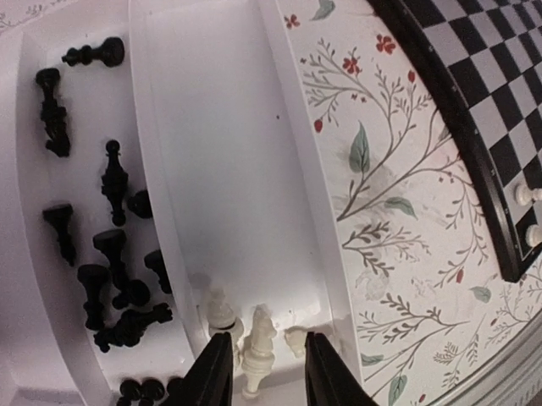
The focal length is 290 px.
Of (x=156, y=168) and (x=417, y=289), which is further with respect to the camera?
(x=417, y=289)

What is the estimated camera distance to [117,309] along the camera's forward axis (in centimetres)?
14.5

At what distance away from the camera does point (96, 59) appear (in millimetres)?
146

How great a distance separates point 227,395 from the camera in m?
0.086

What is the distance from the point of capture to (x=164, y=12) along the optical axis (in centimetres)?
15.7

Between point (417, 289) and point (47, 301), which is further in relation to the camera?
point (417, 289)

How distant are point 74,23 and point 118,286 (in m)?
0.170

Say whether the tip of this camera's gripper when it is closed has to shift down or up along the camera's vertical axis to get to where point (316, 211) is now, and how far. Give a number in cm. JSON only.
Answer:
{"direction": "up", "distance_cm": 4.5}

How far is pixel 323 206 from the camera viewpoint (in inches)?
6.46

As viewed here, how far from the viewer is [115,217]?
5.72 inches

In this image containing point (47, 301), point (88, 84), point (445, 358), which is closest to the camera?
point (47, 301)

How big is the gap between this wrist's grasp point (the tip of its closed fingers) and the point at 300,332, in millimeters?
74

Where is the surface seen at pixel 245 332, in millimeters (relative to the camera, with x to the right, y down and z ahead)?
(-14, 78, 156)

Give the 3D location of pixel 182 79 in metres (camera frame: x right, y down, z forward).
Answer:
(-0.051, -0.071, 0.158)

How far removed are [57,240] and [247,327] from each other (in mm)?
126

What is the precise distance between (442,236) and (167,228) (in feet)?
0.574

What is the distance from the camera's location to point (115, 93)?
152mm

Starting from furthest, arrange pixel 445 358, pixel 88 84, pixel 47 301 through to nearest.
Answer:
1. pixel 445 358
2. pixel 88 84
3. pixel 47 301

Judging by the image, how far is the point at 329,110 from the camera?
0.167 metres

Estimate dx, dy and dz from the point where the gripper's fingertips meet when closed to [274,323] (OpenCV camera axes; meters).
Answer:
(0.003, 0.022, 0.065)

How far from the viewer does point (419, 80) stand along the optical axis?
0.174m

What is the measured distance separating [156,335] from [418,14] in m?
0.276

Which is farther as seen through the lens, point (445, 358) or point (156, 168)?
point (445, 358)

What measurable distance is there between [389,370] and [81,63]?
0.297 metres

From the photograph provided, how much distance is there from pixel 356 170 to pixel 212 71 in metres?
0.105

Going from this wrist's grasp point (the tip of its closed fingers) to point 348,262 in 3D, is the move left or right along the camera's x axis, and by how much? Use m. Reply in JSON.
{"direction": "right", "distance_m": 0.048}

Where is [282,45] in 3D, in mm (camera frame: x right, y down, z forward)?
(9, -95, 162)
